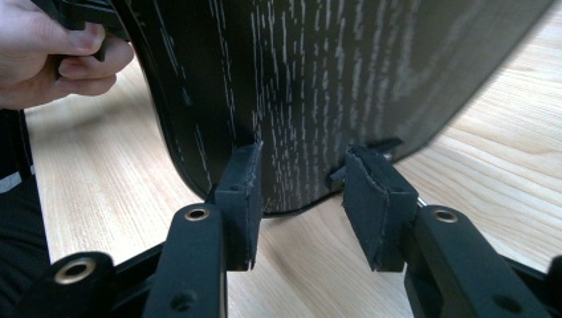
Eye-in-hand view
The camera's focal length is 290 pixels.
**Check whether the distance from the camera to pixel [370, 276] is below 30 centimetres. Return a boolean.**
true

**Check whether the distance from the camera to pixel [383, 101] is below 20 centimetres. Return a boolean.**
true

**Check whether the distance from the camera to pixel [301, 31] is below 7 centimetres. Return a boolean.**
false

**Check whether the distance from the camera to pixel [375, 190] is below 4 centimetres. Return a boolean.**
false

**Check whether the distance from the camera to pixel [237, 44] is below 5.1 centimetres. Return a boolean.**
false

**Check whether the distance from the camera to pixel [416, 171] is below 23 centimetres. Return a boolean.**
true

